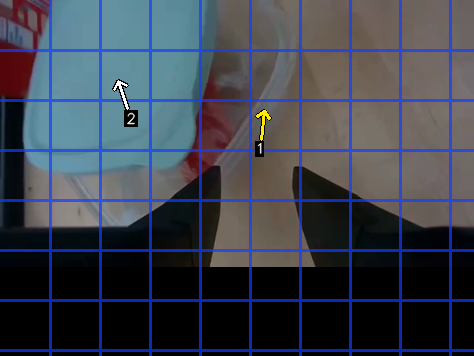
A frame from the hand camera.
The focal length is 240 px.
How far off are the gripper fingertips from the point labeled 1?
It's 7.9 cm.
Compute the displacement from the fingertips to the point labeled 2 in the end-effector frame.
About 7.4 cm to the left, 3.9 cm up and 3.2 cm forward.
